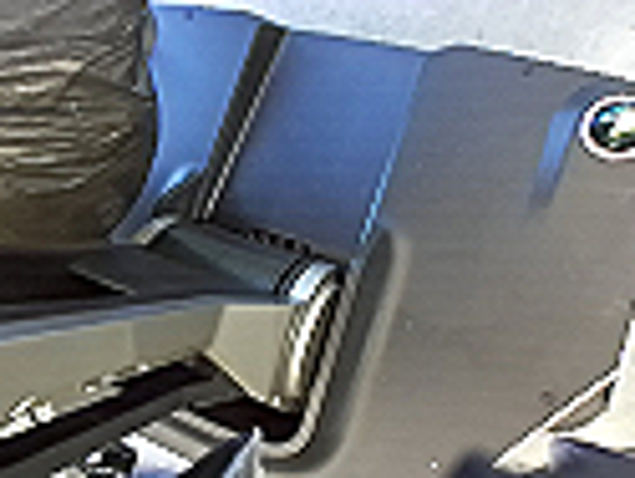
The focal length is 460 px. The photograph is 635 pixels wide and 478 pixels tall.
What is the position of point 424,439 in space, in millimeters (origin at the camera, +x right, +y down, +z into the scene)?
(89, 167, 377)

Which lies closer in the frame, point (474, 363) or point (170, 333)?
point (170, 333)

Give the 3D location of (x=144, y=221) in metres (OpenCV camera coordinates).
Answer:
(-0.177, -0.018, 0.484)

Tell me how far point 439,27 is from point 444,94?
0.346 m

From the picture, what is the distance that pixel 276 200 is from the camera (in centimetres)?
49.2

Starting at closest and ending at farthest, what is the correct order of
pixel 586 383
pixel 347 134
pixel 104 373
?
1. pixel 104 373
2. pixel 586 383
3. pixel 347 134

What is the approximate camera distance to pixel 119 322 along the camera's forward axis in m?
0.217

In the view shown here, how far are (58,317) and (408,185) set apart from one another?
30.0cm

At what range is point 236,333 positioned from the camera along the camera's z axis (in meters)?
0.303

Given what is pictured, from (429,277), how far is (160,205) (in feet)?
0.952

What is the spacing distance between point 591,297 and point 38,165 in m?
0.405

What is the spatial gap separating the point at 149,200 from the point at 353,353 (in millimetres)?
273

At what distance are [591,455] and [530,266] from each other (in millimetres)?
301

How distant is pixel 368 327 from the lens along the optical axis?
0.396 m

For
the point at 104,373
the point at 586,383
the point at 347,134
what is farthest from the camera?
the point at 347,134

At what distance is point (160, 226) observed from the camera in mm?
414

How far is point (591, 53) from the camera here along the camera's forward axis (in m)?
0.628

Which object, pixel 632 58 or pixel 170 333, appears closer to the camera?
pixel 170 333

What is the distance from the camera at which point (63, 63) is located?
26.4 cm

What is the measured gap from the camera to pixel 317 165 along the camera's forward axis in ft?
1.606

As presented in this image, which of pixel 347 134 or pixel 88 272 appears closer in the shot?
pixel 88 272

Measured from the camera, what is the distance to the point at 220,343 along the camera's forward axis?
0.969 feet

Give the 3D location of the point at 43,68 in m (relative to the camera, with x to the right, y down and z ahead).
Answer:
(-0.149, -0.093, 0.259)
